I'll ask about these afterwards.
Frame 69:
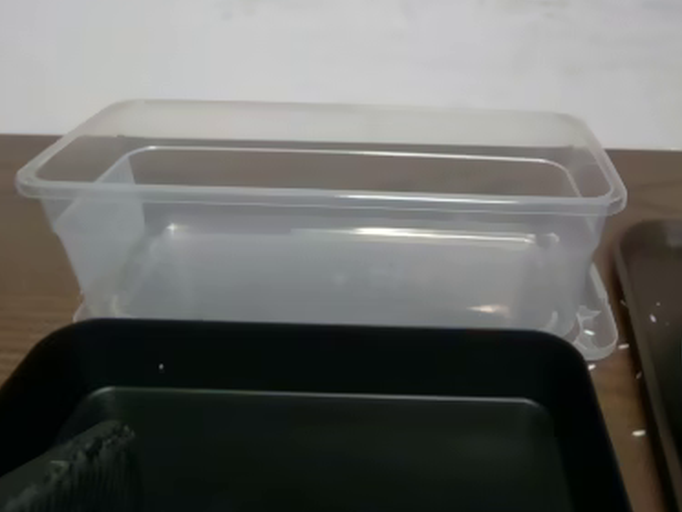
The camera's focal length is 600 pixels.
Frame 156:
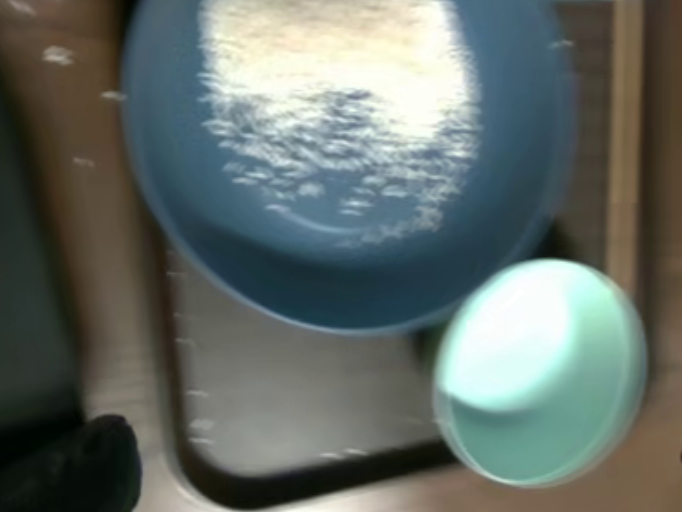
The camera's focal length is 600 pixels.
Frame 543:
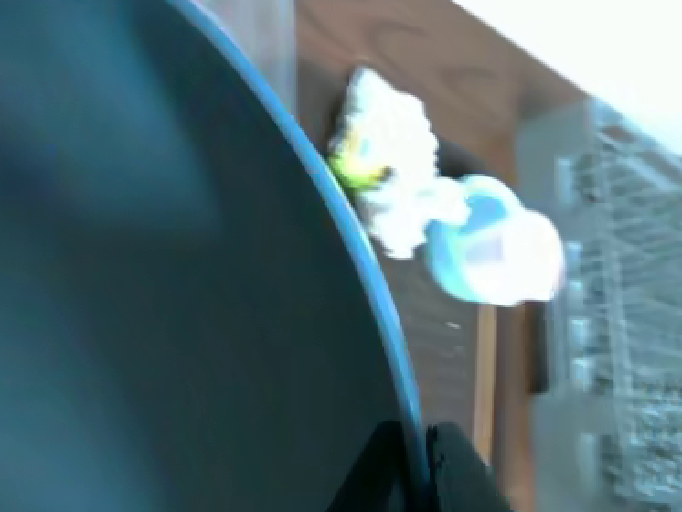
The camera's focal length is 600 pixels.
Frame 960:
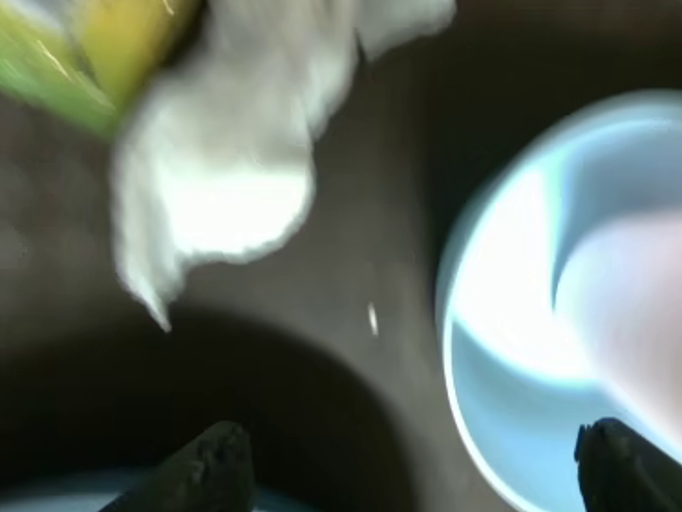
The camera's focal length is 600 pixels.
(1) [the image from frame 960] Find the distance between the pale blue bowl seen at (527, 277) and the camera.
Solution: It's roughly 189 mm from the lens.
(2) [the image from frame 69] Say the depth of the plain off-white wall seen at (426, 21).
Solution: Close to 547 mm.
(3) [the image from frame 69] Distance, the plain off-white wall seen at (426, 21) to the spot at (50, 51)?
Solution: Close to 373 mm.
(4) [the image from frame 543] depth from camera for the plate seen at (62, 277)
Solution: It's roughly 139 mm from the lens.
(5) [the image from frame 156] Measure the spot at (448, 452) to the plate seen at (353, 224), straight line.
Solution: They're about 144 mm apart.
